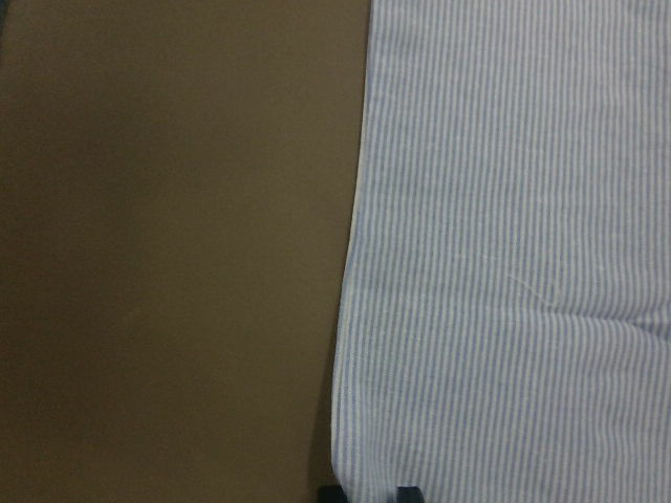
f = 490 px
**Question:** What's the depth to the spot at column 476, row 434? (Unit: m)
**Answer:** about 0.163 m

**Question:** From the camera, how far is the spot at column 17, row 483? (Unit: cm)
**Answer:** about 15.6 cm

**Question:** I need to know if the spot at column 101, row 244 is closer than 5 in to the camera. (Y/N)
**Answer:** N

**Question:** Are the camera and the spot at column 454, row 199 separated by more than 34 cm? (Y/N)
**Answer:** N

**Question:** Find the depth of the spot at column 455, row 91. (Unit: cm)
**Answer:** about 18.3 cm

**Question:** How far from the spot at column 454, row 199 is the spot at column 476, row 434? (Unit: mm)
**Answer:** about 81 mm

